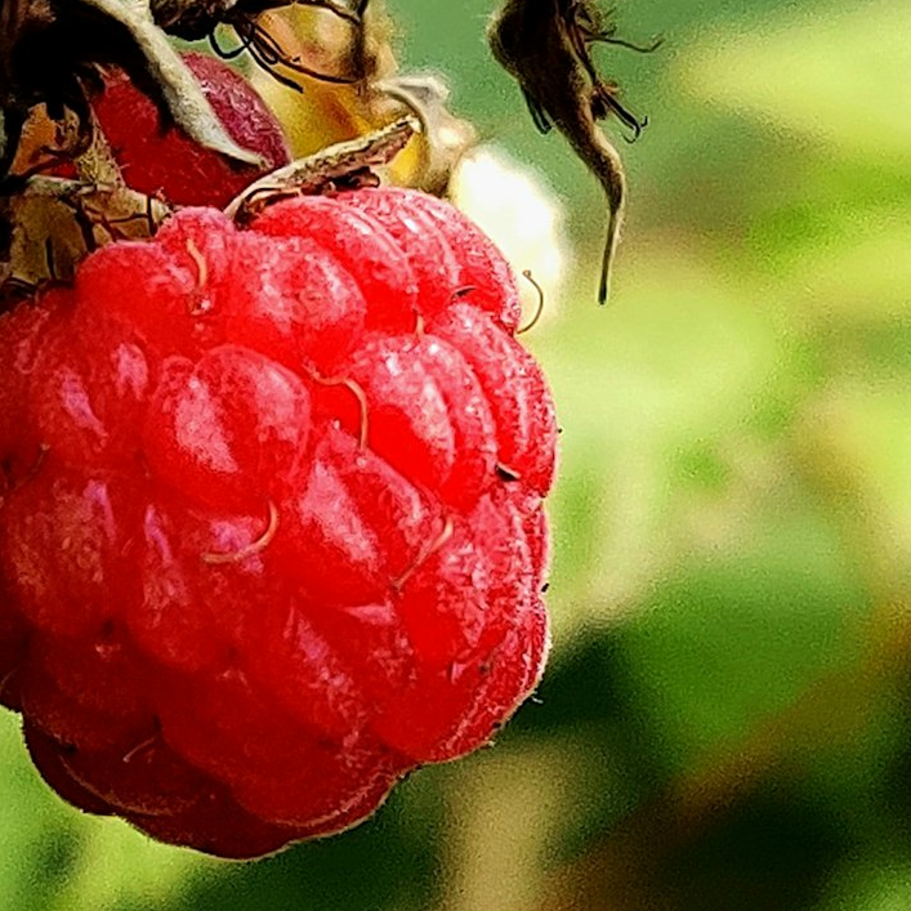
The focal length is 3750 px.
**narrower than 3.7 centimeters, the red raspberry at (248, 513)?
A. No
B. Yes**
B

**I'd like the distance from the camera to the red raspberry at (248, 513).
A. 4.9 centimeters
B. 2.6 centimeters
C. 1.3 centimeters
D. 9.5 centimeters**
D

